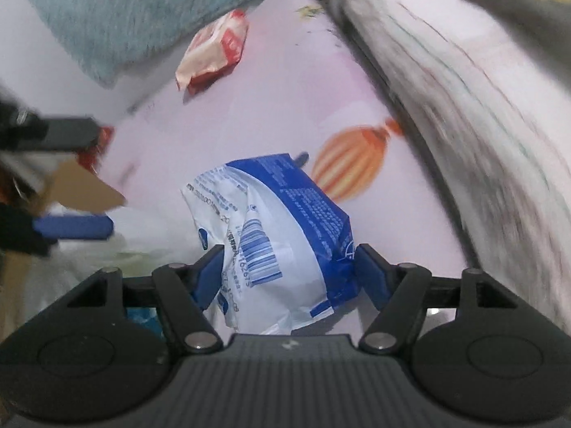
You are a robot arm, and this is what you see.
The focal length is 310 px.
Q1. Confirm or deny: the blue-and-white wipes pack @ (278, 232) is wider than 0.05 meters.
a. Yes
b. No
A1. a. Yes

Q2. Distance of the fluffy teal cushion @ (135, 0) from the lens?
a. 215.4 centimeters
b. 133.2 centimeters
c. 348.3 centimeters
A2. b. 133.2 centimeters

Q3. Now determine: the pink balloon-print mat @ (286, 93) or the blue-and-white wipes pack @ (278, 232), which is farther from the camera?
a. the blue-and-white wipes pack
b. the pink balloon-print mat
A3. b. the pink balloon-print mat

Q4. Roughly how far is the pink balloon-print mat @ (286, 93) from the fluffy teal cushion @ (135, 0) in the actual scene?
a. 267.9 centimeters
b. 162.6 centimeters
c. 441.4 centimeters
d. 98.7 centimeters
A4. b. 162.6 centimeters

